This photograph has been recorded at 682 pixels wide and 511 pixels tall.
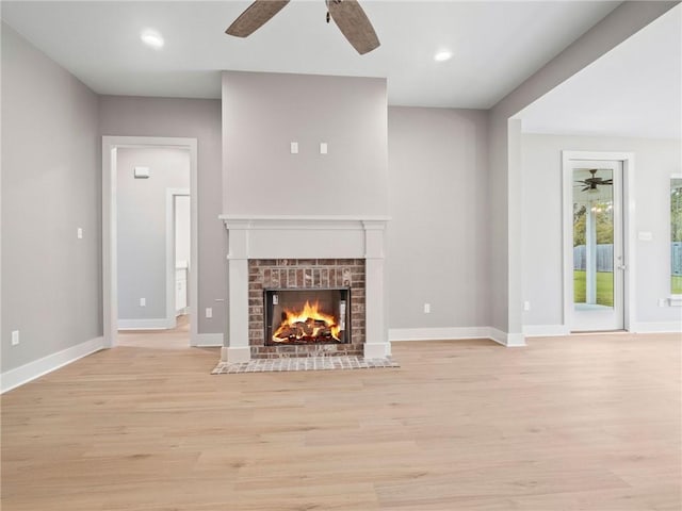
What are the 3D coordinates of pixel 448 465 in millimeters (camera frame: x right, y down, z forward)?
(520, 1022, 1896)

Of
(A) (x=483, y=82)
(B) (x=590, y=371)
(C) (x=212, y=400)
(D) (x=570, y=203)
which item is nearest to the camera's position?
(C) (x=212, y=400)

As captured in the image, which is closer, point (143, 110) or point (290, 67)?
point (290, 67)

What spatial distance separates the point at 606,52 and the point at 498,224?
2062 millimetres

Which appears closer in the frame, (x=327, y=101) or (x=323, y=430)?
(x=323, y=430)

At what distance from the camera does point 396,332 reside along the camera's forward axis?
15.5 ft

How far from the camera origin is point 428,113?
15.6 feet

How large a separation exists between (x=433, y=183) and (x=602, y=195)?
8.08 feet

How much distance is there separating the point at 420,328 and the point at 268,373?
208cm

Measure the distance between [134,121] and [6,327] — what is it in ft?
8.28

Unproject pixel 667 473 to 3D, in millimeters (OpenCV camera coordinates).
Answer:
(1535, 1024, 1835)

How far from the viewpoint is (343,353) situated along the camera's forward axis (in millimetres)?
3898

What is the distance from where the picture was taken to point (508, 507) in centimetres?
158

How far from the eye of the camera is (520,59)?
140 inches

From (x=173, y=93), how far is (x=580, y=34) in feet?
13.0

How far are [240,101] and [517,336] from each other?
3.89 meters

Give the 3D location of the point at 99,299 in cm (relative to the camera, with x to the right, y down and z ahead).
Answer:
(-271, 50, 439)

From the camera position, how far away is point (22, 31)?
3129mm

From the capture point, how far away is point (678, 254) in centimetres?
535

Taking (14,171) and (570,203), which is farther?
(570,203)

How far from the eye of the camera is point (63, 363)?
371cm

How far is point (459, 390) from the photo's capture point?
2.96 meters

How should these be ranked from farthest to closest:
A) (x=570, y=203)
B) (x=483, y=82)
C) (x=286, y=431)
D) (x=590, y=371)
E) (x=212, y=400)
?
(x=570, y=203) > (x=483, y=82) > (x=590, y=371) > (x=212, y=400) > (x=286, y=431)
